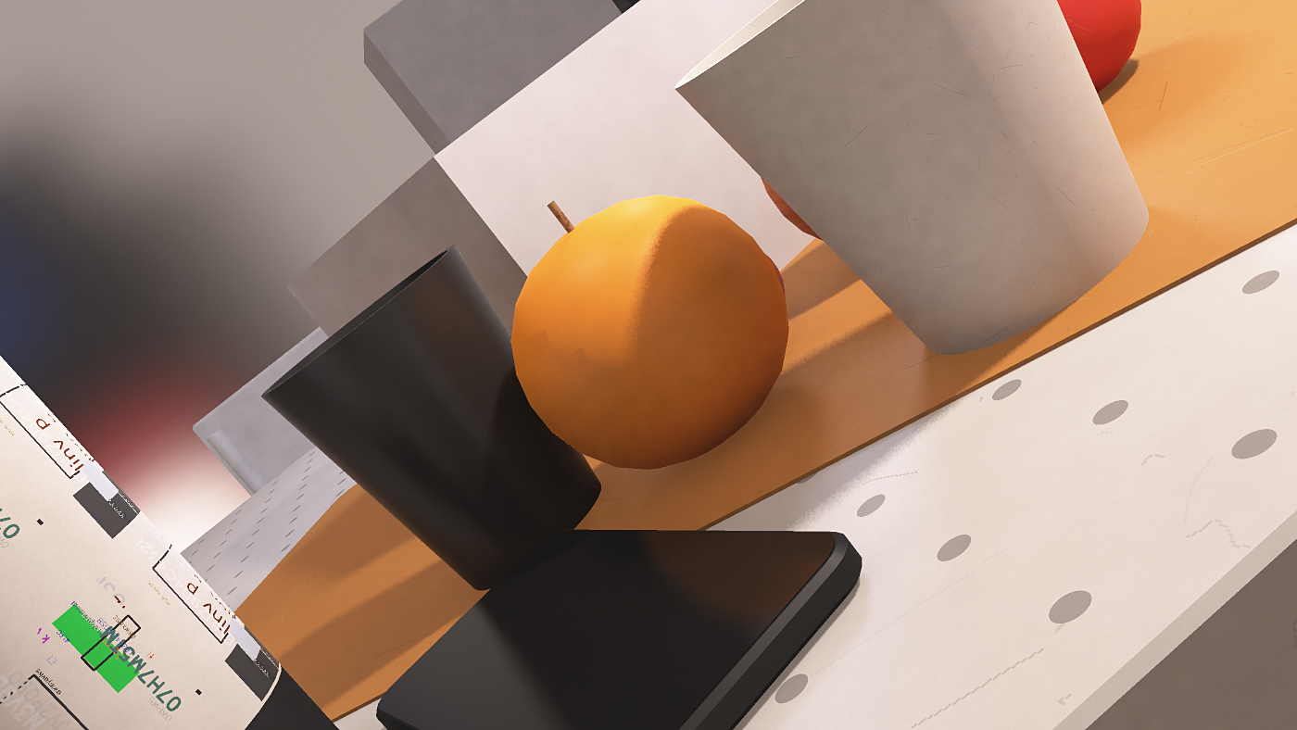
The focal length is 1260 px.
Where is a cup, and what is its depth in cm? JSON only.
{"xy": [933, 153], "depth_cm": 27.8}
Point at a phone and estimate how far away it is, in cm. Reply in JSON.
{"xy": [629, 633], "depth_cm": 27.7}
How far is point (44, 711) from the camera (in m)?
0.270
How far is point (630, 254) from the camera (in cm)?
34.2
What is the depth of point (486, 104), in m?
3.302
